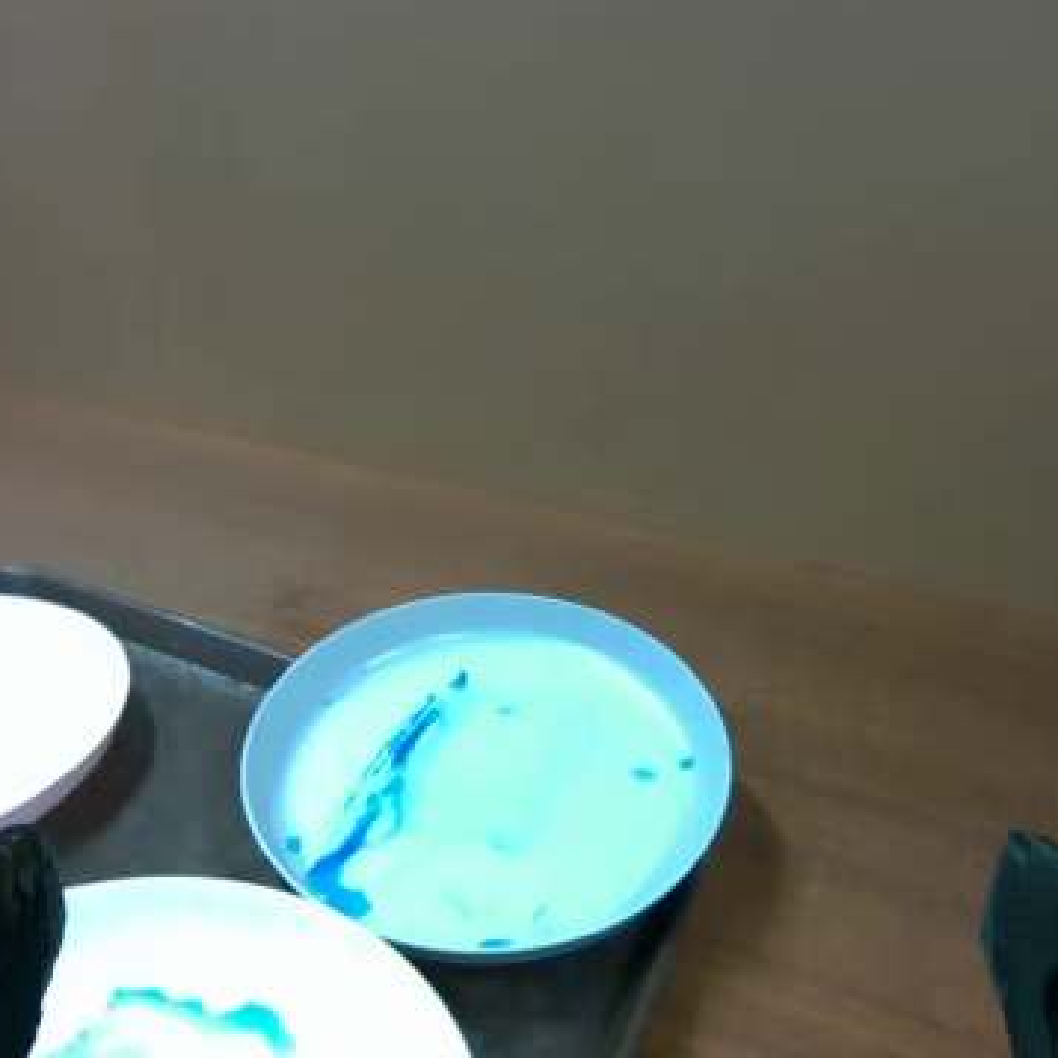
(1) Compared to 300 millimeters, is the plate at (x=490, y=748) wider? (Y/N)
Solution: N
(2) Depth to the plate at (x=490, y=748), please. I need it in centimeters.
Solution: It's about 38.7 centimeters away.
